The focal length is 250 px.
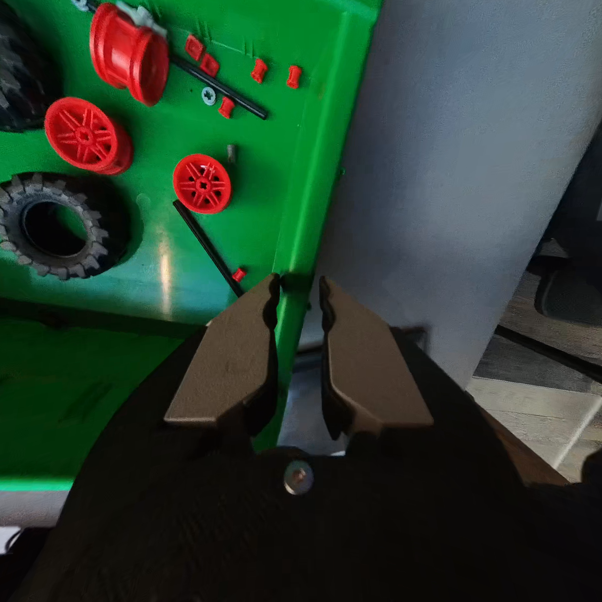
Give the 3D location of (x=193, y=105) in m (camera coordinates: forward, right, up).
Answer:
(0.145, -0.062, 0.112)

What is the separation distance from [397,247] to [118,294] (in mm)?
204

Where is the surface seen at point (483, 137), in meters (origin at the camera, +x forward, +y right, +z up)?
(0.180, 0.130, 0.117)

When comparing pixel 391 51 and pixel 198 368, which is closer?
pixel 198 368

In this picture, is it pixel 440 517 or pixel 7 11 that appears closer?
pixel 440 517

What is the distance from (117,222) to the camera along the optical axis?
15.0cm

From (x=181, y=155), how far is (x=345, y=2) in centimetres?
10.7

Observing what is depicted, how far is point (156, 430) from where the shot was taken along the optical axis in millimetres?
62

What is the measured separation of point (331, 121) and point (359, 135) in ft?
0.205

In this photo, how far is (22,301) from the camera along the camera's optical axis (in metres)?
0.163

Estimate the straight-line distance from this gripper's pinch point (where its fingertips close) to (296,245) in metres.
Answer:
0.025

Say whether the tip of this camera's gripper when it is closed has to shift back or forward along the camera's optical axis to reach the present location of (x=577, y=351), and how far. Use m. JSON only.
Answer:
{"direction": "forward", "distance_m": 1.096}

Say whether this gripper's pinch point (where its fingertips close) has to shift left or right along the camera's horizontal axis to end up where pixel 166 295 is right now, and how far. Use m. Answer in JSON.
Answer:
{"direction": "left", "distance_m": 0.094}

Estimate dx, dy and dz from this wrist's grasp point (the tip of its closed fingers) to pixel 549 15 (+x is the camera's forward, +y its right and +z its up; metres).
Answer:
(0.010, 0.160, 0.168)

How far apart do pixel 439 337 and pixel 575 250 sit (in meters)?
0.143

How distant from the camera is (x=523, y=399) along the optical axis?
128.5 cm

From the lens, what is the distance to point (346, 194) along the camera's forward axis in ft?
0.584

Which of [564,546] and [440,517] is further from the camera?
[564,546]

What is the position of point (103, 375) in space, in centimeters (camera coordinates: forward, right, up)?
(14.8, -11.6, -4.4)

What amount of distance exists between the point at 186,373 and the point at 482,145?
23.7cm

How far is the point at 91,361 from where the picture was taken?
0.154m

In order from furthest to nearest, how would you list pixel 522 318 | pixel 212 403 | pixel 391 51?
pixel 522 318
pixel 391 51
pixel 212 403

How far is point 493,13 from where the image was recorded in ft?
0.515

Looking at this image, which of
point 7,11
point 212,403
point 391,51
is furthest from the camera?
point 391,51

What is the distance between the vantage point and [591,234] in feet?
0.671

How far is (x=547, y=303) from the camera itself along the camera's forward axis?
28.8 cm

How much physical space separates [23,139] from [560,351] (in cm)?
88.6
